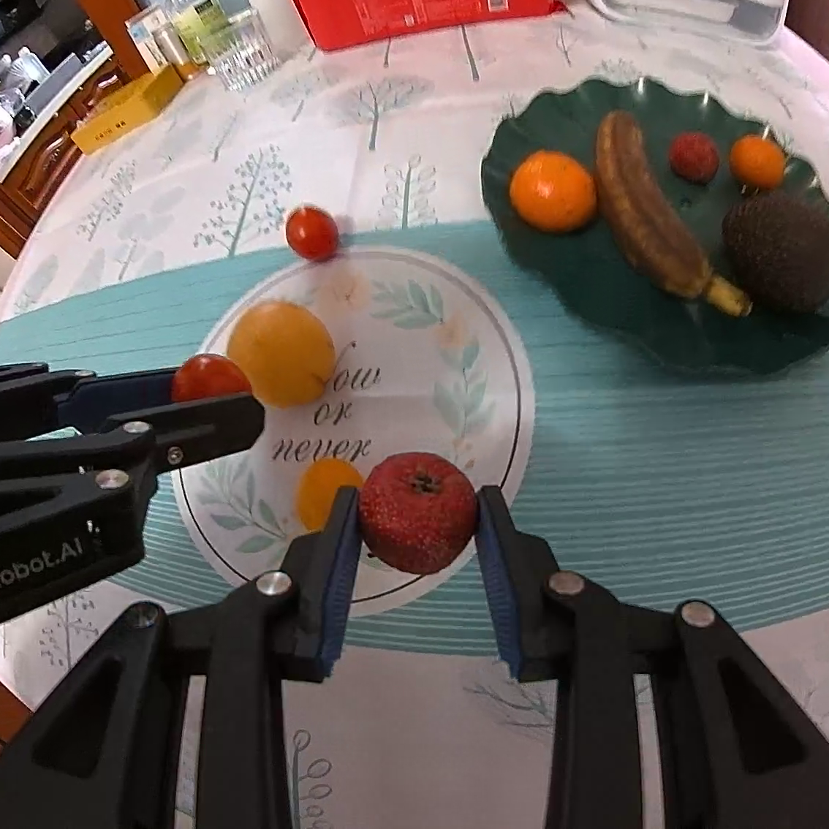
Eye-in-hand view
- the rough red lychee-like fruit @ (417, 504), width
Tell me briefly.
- It measures about 30 mm.
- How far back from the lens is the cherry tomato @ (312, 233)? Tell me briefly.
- Somewhere near 244 mm.
